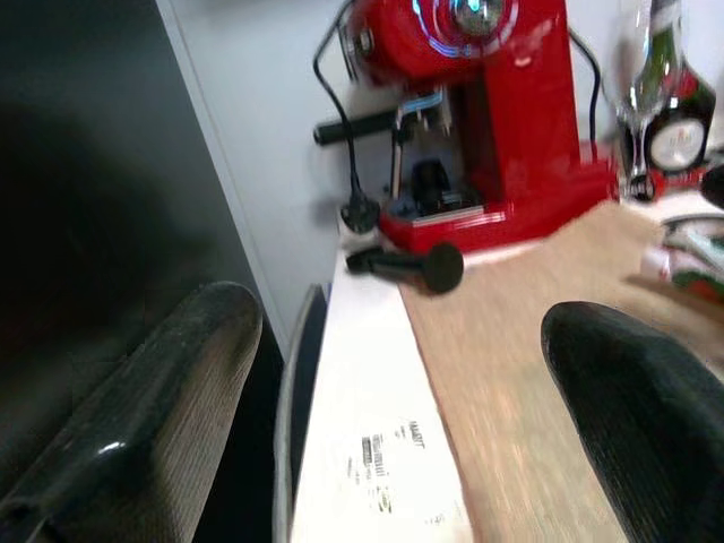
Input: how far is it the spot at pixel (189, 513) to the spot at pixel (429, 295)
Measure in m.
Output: 0.370 m
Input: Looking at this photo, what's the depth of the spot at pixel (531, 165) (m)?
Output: 0.481 m
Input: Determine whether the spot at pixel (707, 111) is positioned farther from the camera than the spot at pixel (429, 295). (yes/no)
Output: yes
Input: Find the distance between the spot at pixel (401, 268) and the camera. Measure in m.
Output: 0.460 m
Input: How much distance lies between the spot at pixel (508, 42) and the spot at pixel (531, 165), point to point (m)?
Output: 0.123 m
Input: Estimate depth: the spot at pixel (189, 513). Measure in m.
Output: 0.069 m
